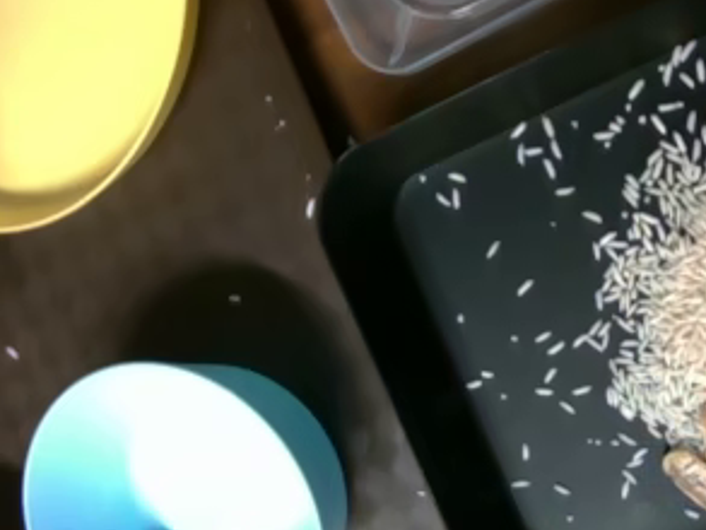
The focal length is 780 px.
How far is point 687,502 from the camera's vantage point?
0.246 m

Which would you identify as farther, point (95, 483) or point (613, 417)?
point (95, 483)

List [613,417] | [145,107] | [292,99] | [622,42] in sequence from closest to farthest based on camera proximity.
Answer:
[622,42]
[613,417]
[292,99]
[145,107]

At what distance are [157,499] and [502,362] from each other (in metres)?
0.159

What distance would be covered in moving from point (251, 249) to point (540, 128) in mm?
117

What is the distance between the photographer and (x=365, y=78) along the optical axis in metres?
0.280

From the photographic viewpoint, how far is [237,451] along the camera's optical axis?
31.3 cm

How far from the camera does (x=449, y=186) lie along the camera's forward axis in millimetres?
271

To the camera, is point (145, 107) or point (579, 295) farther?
point (145, 107)

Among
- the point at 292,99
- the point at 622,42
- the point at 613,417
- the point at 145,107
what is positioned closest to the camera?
the point at 622,42

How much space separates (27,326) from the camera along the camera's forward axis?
13.87 inches

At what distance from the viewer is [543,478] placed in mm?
268

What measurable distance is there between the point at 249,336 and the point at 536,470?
0.120 meters

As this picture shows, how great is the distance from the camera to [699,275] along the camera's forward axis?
0.781ft

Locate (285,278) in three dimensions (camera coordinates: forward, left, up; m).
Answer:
(0.300, 0.024, -0.005)

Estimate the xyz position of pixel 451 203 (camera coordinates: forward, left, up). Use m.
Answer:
(0.271, -0.035, 0.021)

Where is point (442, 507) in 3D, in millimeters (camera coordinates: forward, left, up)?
(257, -30, -82)

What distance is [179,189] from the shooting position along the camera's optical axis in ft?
1.032

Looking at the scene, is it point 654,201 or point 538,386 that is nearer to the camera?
point 654,201

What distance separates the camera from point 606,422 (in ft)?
0.840

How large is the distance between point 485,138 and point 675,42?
0.067 meters

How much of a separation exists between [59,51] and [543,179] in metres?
0.196

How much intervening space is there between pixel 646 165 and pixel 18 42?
0.247 meters
